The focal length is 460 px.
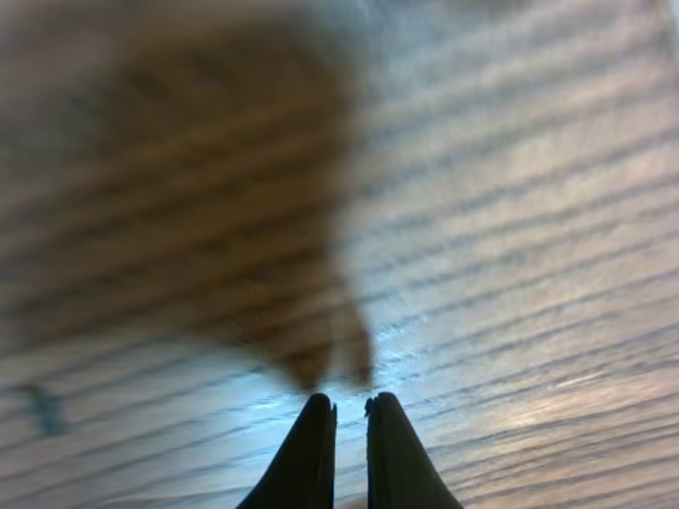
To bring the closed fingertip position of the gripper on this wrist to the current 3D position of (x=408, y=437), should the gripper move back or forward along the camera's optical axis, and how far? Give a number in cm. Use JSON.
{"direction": "back", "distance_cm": 2.2}

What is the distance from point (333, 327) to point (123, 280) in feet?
0.136

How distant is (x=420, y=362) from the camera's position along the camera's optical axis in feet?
0.339

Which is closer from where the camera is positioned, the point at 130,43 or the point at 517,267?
the point at 130,43

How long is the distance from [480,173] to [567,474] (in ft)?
0.306

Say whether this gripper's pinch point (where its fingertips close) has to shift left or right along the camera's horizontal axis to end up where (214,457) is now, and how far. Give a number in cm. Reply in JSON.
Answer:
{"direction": "left", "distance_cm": 2.9}

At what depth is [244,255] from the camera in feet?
0.286

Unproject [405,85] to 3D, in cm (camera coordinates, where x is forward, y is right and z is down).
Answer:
(8.0, 1.2, -3.0)

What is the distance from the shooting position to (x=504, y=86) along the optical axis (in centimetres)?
8.3

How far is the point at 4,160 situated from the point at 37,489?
73 mm

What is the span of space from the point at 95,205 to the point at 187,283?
0.82 inches

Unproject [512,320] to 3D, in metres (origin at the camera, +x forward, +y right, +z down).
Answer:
(0.103, 0.039, 0.015)

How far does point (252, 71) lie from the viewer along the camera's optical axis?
0.076m

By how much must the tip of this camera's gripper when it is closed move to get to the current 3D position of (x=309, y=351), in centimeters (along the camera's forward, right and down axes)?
(0.2, -0.7, -1.3)

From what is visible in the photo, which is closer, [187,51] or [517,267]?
[187,51]

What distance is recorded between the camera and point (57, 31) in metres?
0.069

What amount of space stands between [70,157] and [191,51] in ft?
0.088

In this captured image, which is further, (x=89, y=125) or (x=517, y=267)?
(x=517, y=267)

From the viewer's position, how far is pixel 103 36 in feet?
0.231

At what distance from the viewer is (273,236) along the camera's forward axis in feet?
0.285

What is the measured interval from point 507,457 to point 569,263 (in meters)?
0.056

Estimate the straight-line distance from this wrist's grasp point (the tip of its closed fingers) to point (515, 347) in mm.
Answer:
44

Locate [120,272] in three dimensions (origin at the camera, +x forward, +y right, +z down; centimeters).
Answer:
(8.5, -4.0, 0.3)

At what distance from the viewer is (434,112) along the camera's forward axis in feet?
0.271

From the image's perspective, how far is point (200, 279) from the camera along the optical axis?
0.288 ft
